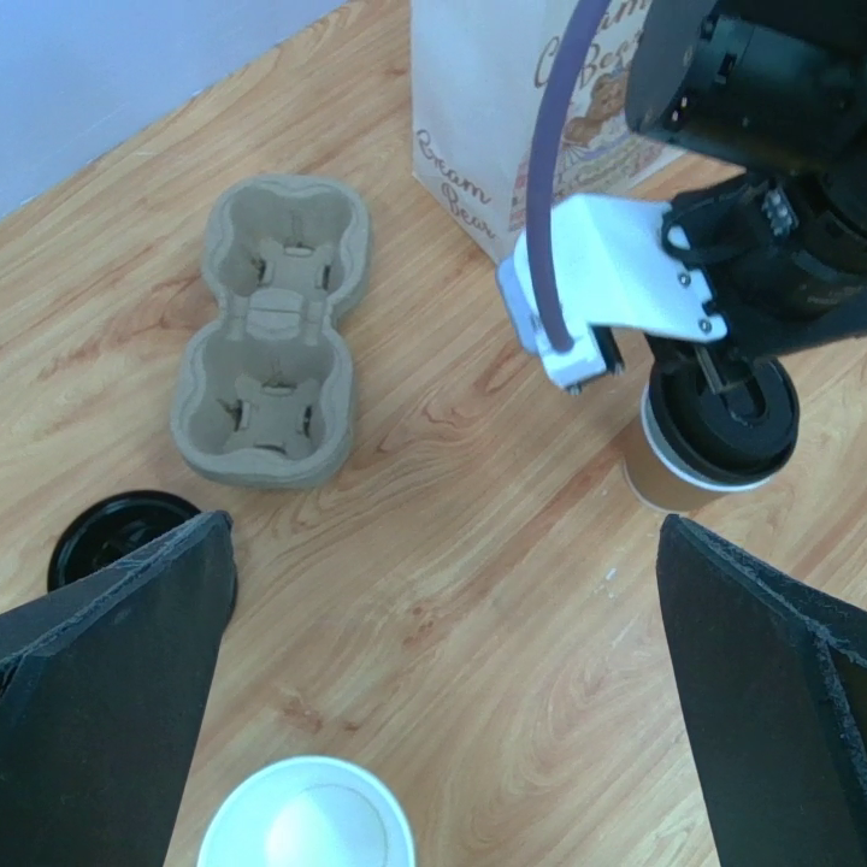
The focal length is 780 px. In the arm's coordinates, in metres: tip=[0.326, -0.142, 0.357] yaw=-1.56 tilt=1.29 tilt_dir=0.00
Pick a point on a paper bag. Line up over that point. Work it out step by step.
Paper bag: at (482, 40)
Spot straight below the gripper: (438, 706)
Error right in the image ≈ 0.020 m
Error up in the image ≈ 0.337 m
Image right, in the arm's axes = (cos(yaw), sin(yaw)) = (cos(-1.56), sin(-1.56)) = (0.011, -1.000)
Image up, in the arm's axes = (-sin(yaw), cos(yaw)) = (1.000, 0.011)
Move = error right × image right + error up × image up = 0.020 × (0.011, -1.000) + 0.337 × (1.000, 0.011) = (0.337, -0.016) m
Target = tip + move = (0.326, -0.142) + (0.337, -0.016) = (0.663, -0.158) m
Distance to move = √(0.337² + (-0.016)²) = 0.337 m
Lined up before moving (within 0.02 m)? 0.337 ≥ 0.02, so no
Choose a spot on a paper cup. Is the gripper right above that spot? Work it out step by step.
Paper cup: at (311, 814)
Spot straight below the gripper: (438, 706)
Error right in the image ≈ -0.053 m
Error up in the image ≈ -0.054 m
Image right, in the arm's axes = (cos(yaw), sin(yaw)) = (cos(-1.56), sin(-1.56)) = (0.011, -1.000)
Image up, in the arm's axes = (-sin(yaw), cos(yaw)) = (1.000, 0.011)
Move = error right × image right + error up × image up = -0.053 × (0.011, -1.000) + (-0.054) × (1.000, 0.011) = (-0.055, 0.052) m
Target = tip + move = (0.326, -0.142) + (-0.055, 0.052) = (0.271, -0.090) m
Distance to move = √((-0.055)² + 0.052²) = 0.076 m
Lined up (within 0.02 m)? 0.076 ≥ 0.02, so no
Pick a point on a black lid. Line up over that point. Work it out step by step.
Black lid: at (729, 431)
Spot straight below the gripper: (438, 706)
Error right in the image ≈ 0.148 m
Error up in the image ≈ 0.126 m
Image right, in the arm's axes = (cos(yaw), sin(yaw)) = (cos(-1.56), sin(-1.56)) = (0.011, -1.000)
Image up, in the arm's axes = (-sin(yaw), cos(yaw)) = (1.000, 0.011)
Move = error right × image right + error up × image up = 0.148 × (0.011, -1.000) + 0.126 × (1.000, 0.011) = (0.128, -0.147) m
Target = tip + move = (0.326, -0.142) + (0.128, -0.147) = (0.454, -0.289) m
Distance to move = √(0.128² + (-0.147)²) = 0.195 m
Lined up before moving (within 0.02 m)? 0.195 ≥ 0.02, so no
